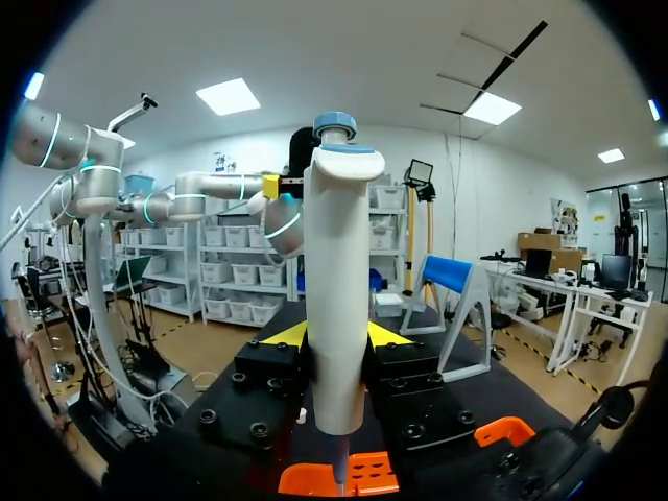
What's the depth of the point at (442, 146) in this frame? I need it in cm. 267 centimetres
How far is the point at (206, 248) from where the picture was taken? I need it in cm. 222 centimetres
How much distance separates the camera from the point at (456, 152)? I need it in cm. 266 centimetres
